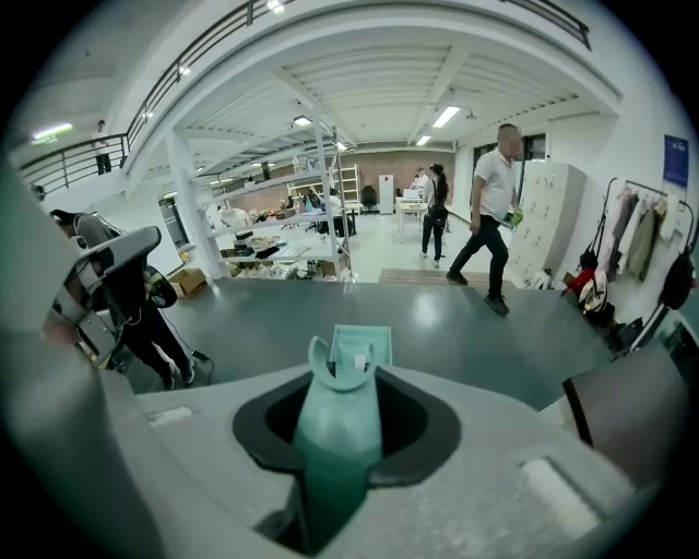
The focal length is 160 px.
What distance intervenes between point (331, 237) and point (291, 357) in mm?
1152

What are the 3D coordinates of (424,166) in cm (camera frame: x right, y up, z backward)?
(270.8, 431.6, -515.8)

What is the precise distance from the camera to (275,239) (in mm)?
2320

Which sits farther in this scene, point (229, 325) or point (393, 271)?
point (393, 271)

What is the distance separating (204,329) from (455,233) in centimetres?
547.0

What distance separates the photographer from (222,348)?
3.786ft

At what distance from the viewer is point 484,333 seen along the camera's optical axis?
3.490 ft

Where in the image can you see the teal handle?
(339, 420)

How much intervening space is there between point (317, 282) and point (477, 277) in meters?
2.148

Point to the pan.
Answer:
(357, 347)

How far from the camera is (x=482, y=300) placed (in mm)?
1382

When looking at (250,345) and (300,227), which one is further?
(300,227)

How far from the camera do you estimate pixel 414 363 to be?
0.976 m

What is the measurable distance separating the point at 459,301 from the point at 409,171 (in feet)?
19.568

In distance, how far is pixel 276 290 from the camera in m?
1.830

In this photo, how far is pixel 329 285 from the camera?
72.12 inches

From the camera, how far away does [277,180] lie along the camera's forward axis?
1.378 metres

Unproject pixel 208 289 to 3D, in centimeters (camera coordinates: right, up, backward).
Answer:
(-212.4, -12.1, -198.9)
